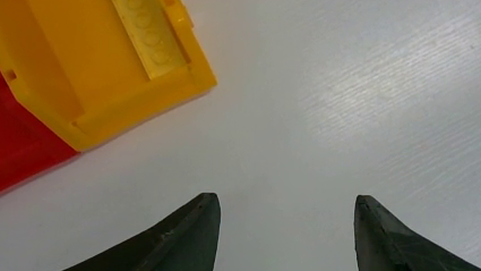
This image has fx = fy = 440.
(1) How far does the arm still need to advance before the fingertips are even with the yellow bin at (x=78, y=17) (mm)? Digits only.
Solution: 224
(2) hmm, the yellow bin... left of my hand or right?
Solution: left
